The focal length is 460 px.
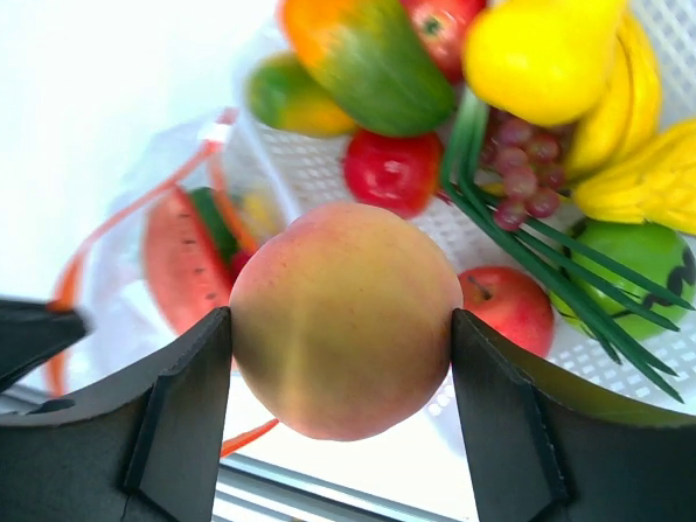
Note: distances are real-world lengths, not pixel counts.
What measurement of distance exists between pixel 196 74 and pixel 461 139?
28.9cm

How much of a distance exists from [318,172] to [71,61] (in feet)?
1.208

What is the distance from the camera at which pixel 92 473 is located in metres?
0.062

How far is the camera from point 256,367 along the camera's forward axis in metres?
0.136

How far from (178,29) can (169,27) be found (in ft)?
0.036

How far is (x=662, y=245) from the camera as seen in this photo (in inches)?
9.93

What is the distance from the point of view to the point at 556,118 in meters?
0.241

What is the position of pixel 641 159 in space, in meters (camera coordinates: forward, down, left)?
(0.249, -0.056, -0.162)

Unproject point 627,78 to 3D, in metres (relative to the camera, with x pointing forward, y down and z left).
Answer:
(0.258, -0.104, -0.160)

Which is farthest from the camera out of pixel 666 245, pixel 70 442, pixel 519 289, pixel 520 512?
pixel 519 289

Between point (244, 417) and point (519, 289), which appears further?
point (244, 417)

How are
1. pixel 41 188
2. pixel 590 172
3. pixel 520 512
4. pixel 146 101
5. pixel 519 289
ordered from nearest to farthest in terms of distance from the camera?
pixel 520 512 < pixel 590 172 < pixel 519 289 < pixel 146 101 < pixel 41 188

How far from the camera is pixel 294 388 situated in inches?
5.14

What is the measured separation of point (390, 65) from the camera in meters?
0.259

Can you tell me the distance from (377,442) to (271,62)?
0.327 metres

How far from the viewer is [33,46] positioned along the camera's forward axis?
532 mm

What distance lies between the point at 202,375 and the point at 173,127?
0.421 m

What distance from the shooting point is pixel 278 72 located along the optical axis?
29.8 cm

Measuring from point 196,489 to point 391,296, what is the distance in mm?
69

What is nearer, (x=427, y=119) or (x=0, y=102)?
(x=427, y=119)

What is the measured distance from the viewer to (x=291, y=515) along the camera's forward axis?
1.502ft

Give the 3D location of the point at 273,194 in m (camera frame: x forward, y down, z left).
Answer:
(0.313, -0.045, 0.051)

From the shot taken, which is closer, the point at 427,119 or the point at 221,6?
the point at 427,119
